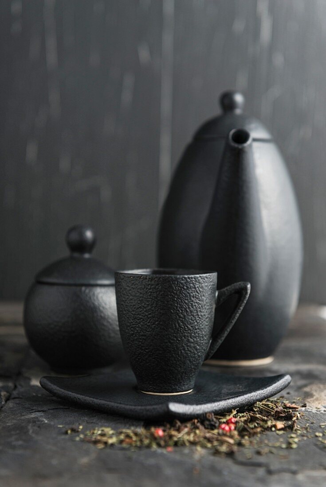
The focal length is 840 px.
Estimate the camera's range to the black ceramic cup.
Answer:
21.2 inches
So how far away from us is the teapot lid at [232, 120] in this picture?
Answer:
26.5 inches
Is the black square plate nearer the camera than the black teapot at [238, 226] is?
Answer:
yes
How much distance separates the camera from the spot at pixel [150, 334]?
Answer:
21.3 inches
In this image, is the spot at pixel [190, 213] over 60 inches away from the camera?
Answer:
no
Camera-to-black sugar bowl range?
Answer:
24.2 inches
The spot at pixel [176, 134] vs the spot at pixel [168, 280], which is nearer the lens?
Answer:
the spot at pixel [168, 280]
